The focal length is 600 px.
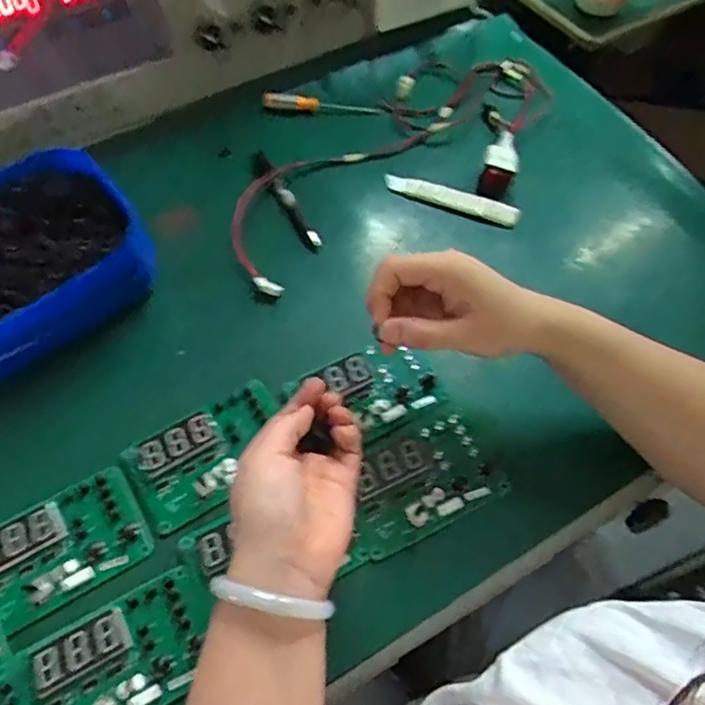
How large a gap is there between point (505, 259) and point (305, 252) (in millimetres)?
201

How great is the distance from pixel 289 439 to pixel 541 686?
19.0 cm

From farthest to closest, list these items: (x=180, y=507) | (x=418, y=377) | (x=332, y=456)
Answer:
(x=418, y=377)
(x=180, y=507)
(x=332, y=456)

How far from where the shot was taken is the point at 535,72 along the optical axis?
0.69 metres

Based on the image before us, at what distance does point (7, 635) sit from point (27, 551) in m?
0.05

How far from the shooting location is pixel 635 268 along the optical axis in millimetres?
649

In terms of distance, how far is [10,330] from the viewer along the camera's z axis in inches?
18.99

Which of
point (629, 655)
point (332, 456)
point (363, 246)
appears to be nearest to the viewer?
point (629, 655)

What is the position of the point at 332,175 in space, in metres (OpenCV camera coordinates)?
(-0.020, -0.179, 0.606)

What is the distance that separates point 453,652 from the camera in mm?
598

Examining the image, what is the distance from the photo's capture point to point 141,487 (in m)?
0.46

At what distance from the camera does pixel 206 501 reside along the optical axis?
0.45 m

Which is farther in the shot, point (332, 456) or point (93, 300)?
point (93, 300)

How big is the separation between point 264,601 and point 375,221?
405mm

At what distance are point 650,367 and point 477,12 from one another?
50.6 cm

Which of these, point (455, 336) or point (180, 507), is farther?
point (180, 507)

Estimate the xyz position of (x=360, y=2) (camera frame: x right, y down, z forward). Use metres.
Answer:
(0.008, -0.368, 0.628)

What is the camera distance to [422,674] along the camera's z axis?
0.59 metres

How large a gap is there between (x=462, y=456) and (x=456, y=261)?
0.534 feet

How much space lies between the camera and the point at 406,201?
612 millimetres

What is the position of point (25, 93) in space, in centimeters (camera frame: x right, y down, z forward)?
(-30.4, -24.0, 55.5)

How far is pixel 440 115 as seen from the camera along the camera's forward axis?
661 mm
